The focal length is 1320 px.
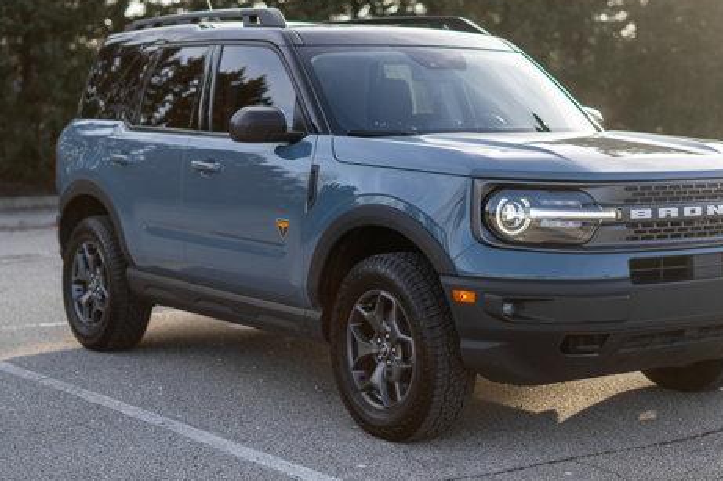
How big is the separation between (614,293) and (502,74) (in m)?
2.10

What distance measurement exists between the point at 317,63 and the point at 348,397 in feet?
5.68

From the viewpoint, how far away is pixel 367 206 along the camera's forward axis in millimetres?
5947

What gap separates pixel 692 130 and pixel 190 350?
22.7m

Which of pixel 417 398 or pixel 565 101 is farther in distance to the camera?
pixel 565 101

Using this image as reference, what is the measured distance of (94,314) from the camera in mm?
8287

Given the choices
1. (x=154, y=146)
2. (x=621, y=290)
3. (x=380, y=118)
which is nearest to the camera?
(x=621, y=290)

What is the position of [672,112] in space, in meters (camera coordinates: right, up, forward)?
(6.89, 2.85, 29.06)

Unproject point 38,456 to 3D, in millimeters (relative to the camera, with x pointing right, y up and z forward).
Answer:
(-1390, -931, 5776)

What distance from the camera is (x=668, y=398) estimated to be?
671cm

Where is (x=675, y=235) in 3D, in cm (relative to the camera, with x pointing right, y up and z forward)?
(135, 2, 564)

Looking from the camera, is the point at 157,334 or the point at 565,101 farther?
the point at 157,334

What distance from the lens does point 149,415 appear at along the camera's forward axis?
257 inches

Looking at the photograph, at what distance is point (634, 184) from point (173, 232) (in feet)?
9.60

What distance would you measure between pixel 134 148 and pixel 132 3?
15513mm

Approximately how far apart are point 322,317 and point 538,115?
162cm

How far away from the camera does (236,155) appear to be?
689cm

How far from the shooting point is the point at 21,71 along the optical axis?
2246cm

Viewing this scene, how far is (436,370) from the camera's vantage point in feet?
18.5

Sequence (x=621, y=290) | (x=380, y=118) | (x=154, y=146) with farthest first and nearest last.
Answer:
1. (x=154, y=146)
2. (x=380, y=118)
3. (x=621, y=290)

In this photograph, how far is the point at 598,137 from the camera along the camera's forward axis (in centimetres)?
650

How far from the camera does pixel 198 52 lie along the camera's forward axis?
298 inches

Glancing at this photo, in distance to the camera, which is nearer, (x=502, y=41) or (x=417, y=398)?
(x=417, y=398)
